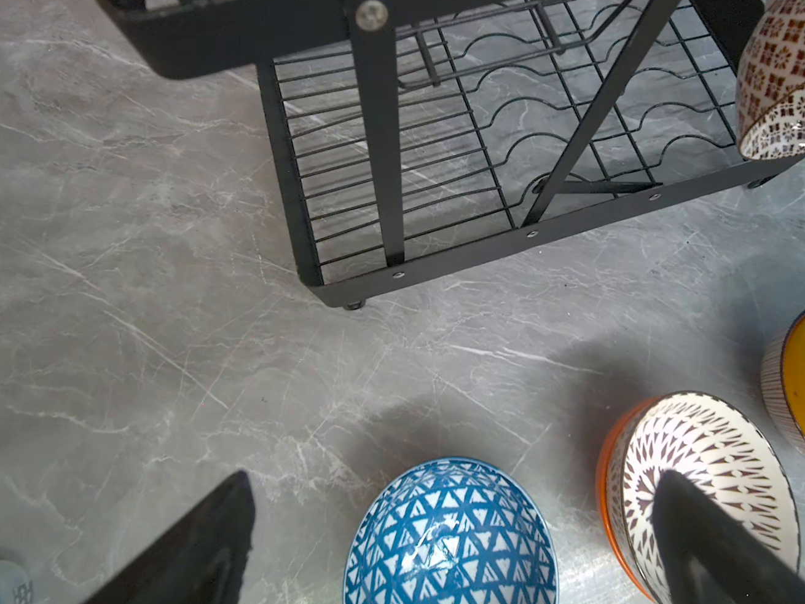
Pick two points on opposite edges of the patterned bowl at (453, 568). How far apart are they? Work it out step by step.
Physical size ~ 11.2 cm
Opposite edges: (352, 546), (552, 546)
Size in the image = 552 - 352 = 200 px
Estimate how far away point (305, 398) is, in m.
0.297
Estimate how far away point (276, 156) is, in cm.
27.7
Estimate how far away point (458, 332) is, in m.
0.318
